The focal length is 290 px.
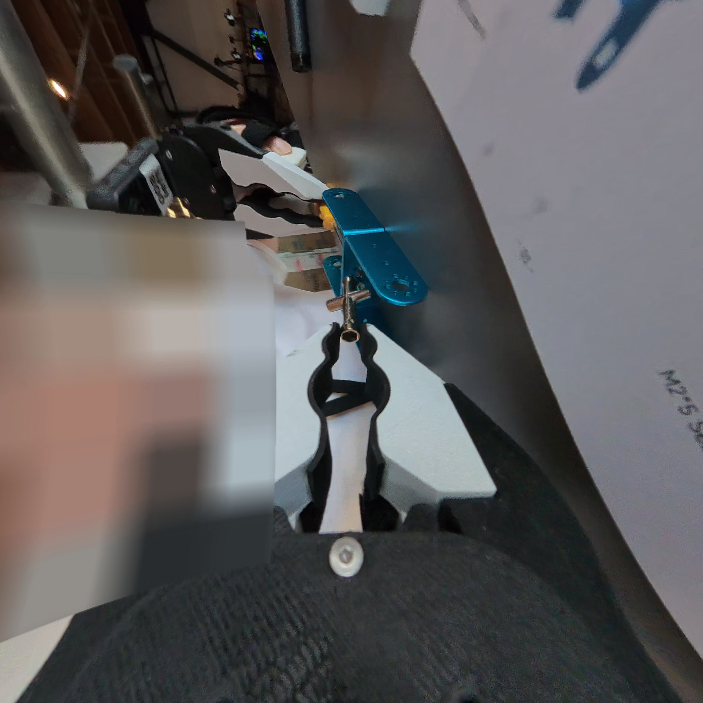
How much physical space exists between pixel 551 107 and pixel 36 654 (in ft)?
1.580

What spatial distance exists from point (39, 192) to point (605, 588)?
452.7cm

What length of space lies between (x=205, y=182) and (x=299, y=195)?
3.69 inches

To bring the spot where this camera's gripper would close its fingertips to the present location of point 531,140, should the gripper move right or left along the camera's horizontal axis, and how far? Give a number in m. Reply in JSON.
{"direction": "right", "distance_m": 0.047}

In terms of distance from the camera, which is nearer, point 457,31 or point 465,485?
point 465,485

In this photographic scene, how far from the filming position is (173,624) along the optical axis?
0.141 feet

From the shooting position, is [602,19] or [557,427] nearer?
[602,19]

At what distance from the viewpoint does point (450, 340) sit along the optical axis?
5.09 inches

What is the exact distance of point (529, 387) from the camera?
92 mm

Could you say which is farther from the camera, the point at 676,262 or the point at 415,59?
the point at 415,59

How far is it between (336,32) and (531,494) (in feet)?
0.874

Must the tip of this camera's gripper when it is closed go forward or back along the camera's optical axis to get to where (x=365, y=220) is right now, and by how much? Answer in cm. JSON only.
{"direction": "forward", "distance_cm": 2.5}

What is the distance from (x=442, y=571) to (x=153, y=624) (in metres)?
0.044

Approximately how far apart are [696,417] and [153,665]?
0.308 ft

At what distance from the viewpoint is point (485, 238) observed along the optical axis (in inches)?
3.88

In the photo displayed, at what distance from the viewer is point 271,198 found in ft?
0.940

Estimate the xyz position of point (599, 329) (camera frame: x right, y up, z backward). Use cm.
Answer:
(5.6, 0.5, -6.6)

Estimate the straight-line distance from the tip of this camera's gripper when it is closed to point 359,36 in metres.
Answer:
0.157

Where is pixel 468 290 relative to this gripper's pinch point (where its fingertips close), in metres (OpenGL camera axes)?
(0.046, 0.010, 0.042)

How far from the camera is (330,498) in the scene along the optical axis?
0.245 metres

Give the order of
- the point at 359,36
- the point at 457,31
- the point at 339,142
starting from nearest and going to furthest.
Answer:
1. the point at 457,31
2. the point at 359,36
3. the point at 339,142

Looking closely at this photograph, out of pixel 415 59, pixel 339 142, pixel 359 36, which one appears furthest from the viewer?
pixel 339 142

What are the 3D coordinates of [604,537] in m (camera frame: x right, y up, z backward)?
(0.066, -0.049, -0.078)

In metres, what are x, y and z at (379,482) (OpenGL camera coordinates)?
(0.007, -0.033, -0.073)

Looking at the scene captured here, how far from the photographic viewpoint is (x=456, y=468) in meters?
0.069

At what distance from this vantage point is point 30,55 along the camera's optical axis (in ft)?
6.917

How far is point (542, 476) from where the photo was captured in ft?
0.220
